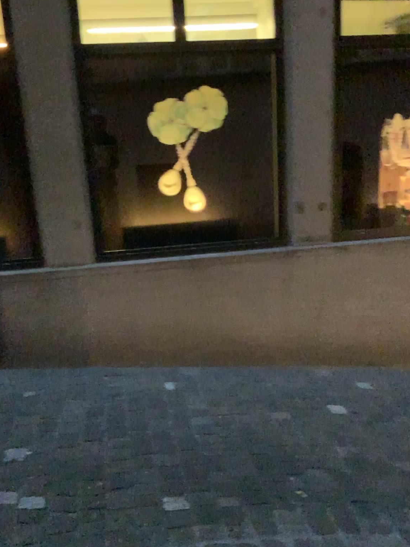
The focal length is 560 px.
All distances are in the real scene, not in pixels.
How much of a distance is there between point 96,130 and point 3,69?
0.58 meters

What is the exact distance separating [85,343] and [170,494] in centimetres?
139

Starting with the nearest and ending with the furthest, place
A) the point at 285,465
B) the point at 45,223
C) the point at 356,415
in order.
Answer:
the point at 285,465 < the point at 356,415 < the point at 45,223

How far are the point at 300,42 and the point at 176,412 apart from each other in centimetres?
223

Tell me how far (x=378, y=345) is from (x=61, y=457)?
88.0 inches

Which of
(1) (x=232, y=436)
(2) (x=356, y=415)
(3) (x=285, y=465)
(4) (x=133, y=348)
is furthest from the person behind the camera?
(4) (x=133, y=348)

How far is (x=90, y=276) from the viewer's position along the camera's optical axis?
3357mm

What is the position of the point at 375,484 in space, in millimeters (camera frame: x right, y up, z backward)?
(743, -917, -2443)

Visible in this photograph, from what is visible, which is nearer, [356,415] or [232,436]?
[232,436]

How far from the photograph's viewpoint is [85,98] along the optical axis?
320 centimetres

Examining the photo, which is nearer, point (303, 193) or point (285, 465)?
point (285, 465)

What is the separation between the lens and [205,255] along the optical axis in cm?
345

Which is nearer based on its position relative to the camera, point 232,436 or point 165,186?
point 232,436

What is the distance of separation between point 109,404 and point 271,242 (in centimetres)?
139

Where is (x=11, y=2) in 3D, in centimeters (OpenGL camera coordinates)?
(-103, 144, -299)

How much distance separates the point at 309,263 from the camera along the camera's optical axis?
3562 mm

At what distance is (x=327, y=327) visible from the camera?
3.68 metres

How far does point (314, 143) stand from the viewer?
3435 mm

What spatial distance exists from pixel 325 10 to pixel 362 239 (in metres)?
1.38

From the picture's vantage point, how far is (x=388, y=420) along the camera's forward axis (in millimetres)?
3038

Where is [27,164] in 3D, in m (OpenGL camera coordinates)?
(-1.02, 0.62, -3.22)

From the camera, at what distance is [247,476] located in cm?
244

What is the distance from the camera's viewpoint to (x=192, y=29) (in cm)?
405
